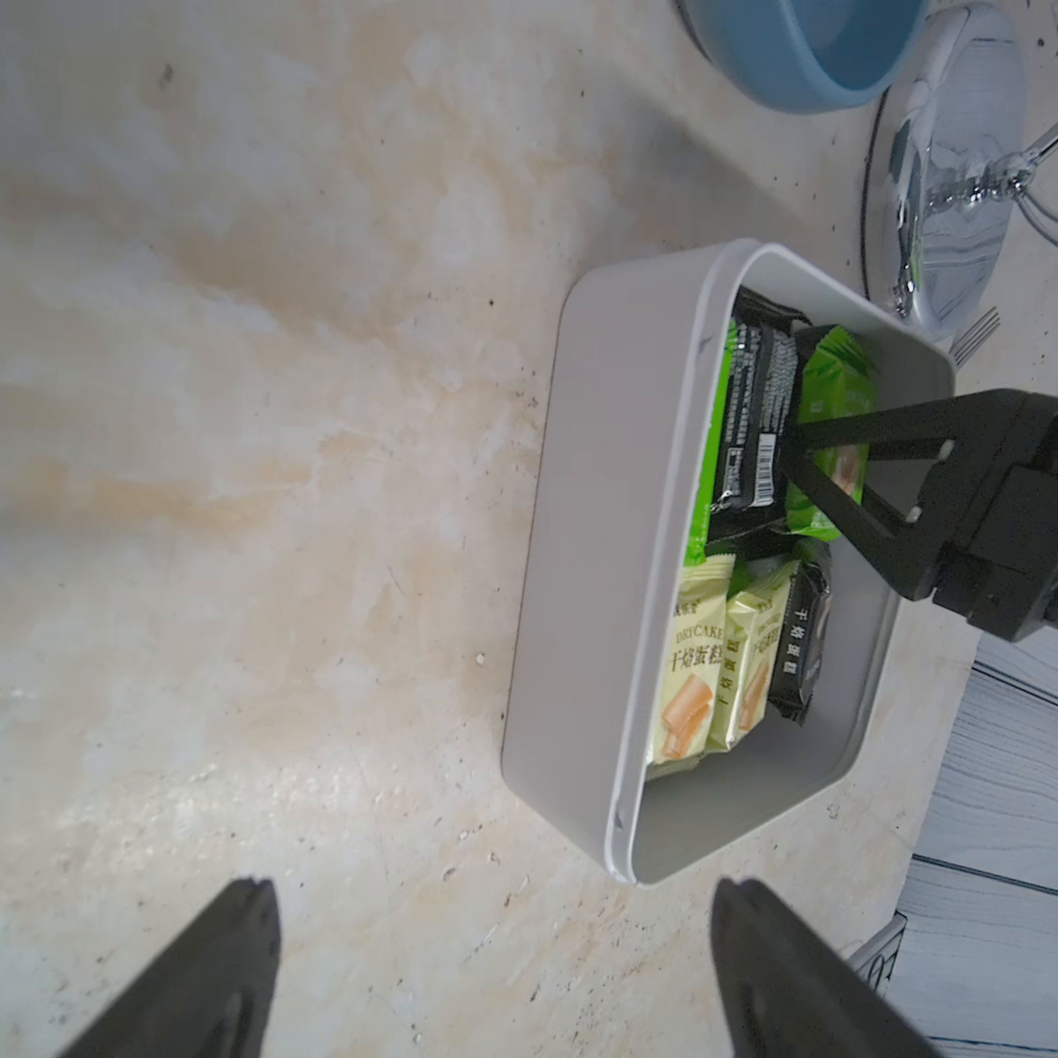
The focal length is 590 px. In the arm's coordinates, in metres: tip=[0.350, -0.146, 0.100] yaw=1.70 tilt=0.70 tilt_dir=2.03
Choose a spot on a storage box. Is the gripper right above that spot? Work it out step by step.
Storage box: at (643, 325)
Going straight down, the gripper lands at: (275, 682)
Offset right in the picture ≈ 0.096 m
Offset up in the picture ≈ 0.086 m
Picture right, in the arm's axes = (cos(yaw), sin(yaw)) = (cos(1.70), sin(1.70)) = (-0.129, 0.992)
Picture up, in the arm's axes = (-sin(yaw), cos(yaw)) = (-0.992, -0.129)
Move = offset right × picture right + offset up × picture up = 0.096 × (-0.129, 0.992) + 0.086 × (-0.992, -0.129) = (-0.098, 0.084) m
Goal = tip + move = (0.350, -0.146) + (-0.098, 0.084) = (0.252, -0.062) m
Length of the move = √((-0.098)² + 0.084²) = 0.129 m
Lined up (within 0.02 m)? 0.129 ≥ 0.02, so no
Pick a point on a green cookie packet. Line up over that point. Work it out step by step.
Green cookie packet: at (837, 391)
Going straight down, the gripper lands at: (275, 682)
Offset right in the picture ≈ 0.202 m
Offset up in the picture ≈ 0.070 m
Picture right, in the arm's axes = (cos(yaw), sin(yaw)) = (cos(1.70), sin(1.70)) = (-0.129, 0.992)
Picture up, in the arm's axes = (-sin(yaw), cos(yaw)) = (-0.992, -0.129)
Move = offset right × picture right + offset up × picture up = 0.202 × (-0.129, 0.992) + 0.070 × (-0.992, -0.129) = (-0.095, 0.191) m
Goal = tip + move = (0.350, -0.146) + (-0.095, 0.191) = (0.255, 0.045) m
Length of the move = √((-0.095)² + 0.191²) = 0.213 m
Lined up already (within 0.02 m)? 0.213 ≥ 0.02, so no
